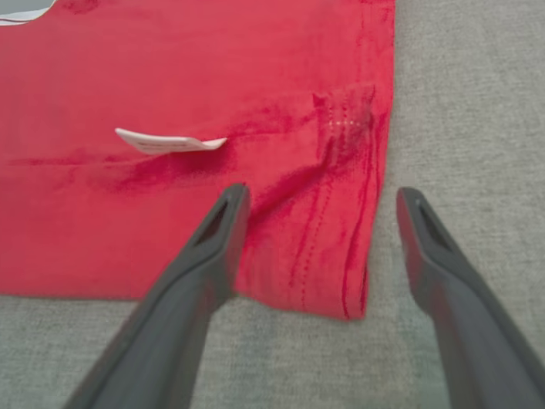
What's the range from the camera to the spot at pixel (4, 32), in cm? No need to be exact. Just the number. 33
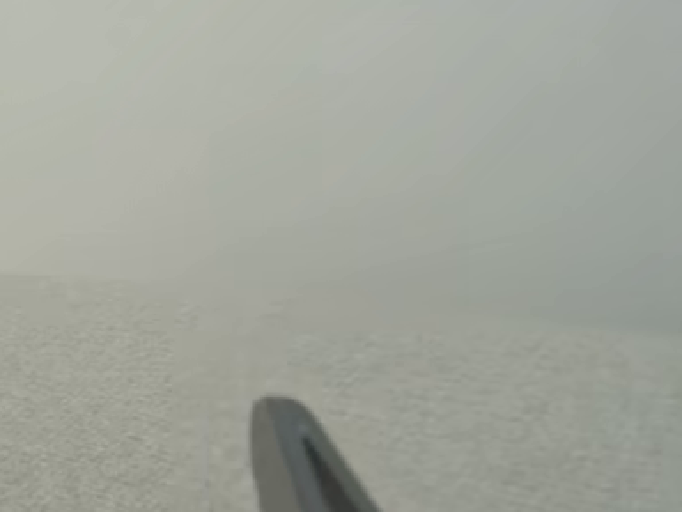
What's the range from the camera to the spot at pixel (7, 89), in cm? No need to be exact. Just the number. 80
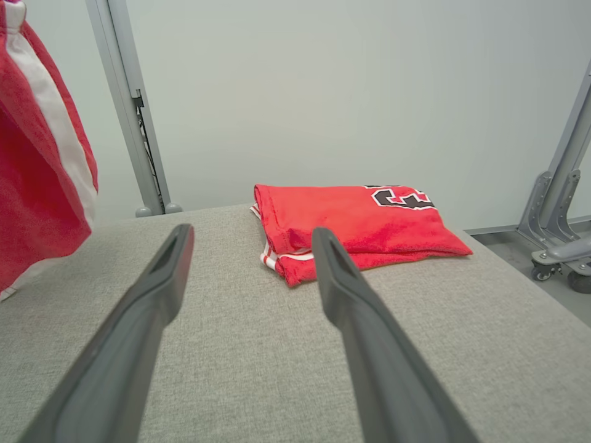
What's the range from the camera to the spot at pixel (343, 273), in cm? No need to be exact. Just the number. 9
